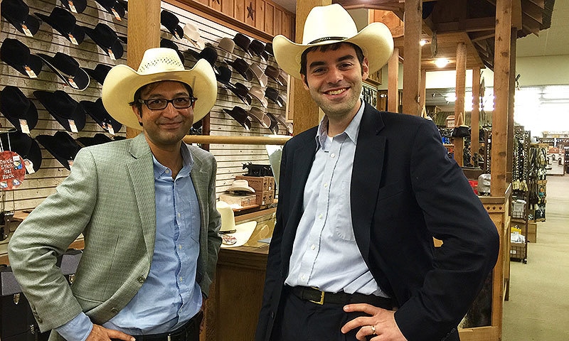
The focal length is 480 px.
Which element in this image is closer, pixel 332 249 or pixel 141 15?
pixel 332 249

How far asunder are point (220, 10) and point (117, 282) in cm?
544

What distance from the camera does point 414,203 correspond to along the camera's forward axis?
1377 mm

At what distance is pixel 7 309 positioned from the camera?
3.03 m

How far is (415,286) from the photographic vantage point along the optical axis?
1372 millimetres

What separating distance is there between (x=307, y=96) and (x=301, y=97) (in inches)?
1.3

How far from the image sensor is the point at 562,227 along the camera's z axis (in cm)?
1003

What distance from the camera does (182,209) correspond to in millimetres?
1649

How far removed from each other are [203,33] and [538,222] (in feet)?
28.1

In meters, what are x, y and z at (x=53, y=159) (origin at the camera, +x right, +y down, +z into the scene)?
(-1.99, -0.10, 4.12)

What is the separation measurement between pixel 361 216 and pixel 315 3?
40.5 inches

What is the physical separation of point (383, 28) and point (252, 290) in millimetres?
1296

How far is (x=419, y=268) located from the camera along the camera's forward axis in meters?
1.38

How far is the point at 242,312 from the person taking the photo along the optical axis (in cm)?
225

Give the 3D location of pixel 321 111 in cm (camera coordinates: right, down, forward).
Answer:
(16, -25, 204)

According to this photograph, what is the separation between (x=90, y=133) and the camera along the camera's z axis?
443 centimetres

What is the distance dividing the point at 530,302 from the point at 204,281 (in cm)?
464

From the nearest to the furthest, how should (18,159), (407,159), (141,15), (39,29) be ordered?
1. (407,159)
2. (141,15)
3. (18,159)
4. (39,29)

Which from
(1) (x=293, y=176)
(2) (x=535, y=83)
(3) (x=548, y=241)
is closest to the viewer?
(1) (x=293, y=176)

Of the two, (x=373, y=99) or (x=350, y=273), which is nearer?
(x=350, y=273)

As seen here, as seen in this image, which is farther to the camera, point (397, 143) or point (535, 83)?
point (535, 83)

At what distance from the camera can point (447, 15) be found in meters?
5.48

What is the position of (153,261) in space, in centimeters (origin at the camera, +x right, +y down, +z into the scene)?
(-43, 30, 156)
